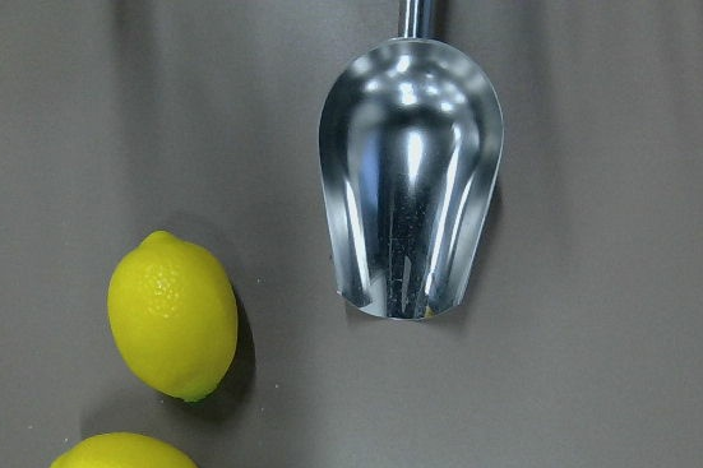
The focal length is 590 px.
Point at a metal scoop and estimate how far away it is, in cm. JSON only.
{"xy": [411, 124], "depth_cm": 31.3}
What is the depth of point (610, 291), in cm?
34.6
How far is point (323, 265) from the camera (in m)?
0.356
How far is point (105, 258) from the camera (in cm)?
36.4
